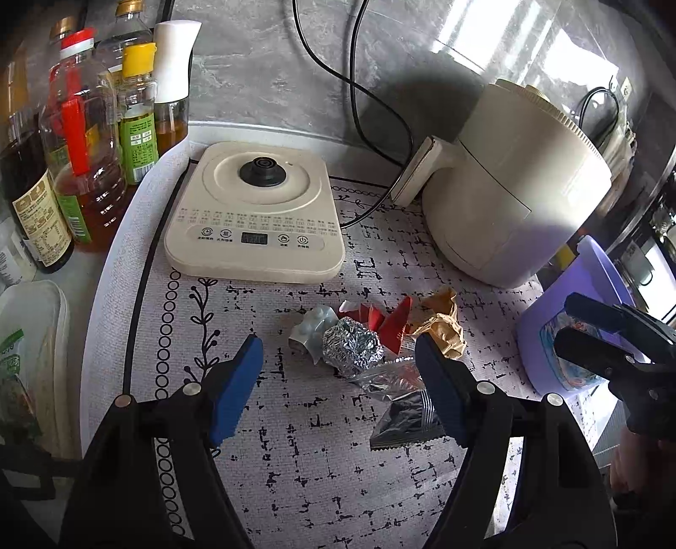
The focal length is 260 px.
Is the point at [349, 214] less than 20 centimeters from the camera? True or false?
false

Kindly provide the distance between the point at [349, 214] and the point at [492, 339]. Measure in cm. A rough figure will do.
25 centimeters

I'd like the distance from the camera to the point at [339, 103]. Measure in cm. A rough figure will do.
31 centimeters

